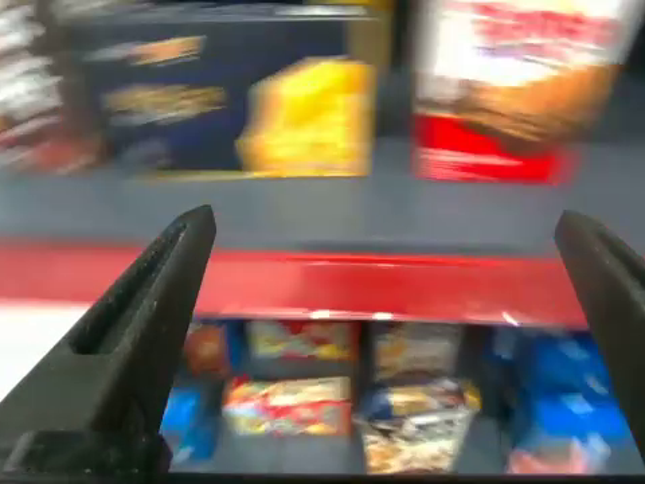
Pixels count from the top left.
closer one (the spot at column 147, row 369, the spot at column 26, row 50):
the spot at column 147, row 369
the spot at column 393, row 176 camera depth:
30.9 cm
estimated depth of the spot at column 573, row 246:
11.1 cm
the spot at column 4, row 79 depth (from camera):
27.4 cm
